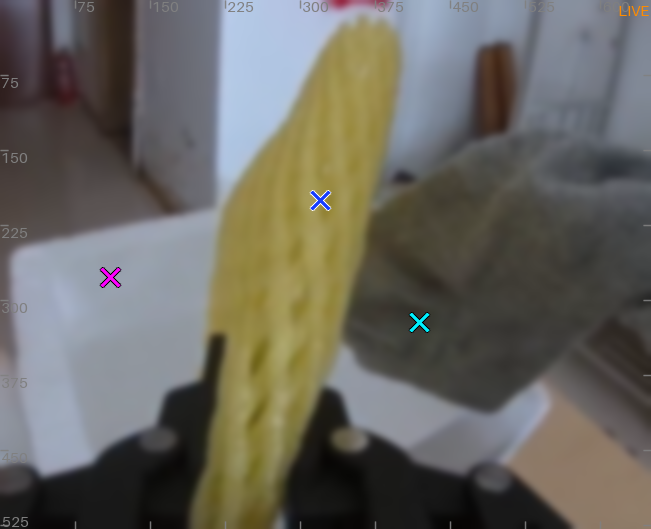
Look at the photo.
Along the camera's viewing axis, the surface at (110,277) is 20.3 centimetres out.
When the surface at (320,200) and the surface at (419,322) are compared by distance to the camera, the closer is the surface at (320,200).
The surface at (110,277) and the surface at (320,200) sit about 15.8 centimetres from each other.
